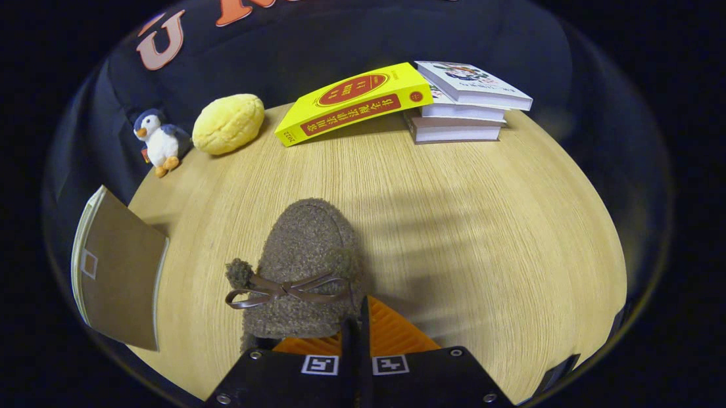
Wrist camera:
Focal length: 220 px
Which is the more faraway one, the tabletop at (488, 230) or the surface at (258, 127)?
surface at (258, 127)

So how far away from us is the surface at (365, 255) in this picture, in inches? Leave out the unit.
8.4

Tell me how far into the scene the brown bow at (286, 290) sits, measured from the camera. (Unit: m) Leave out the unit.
0.110

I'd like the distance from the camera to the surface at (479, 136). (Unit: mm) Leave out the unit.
305

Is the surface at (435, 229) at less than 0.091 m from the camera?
Nope.

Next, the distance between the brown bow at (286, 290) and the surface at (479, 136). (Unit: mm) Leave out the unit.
358

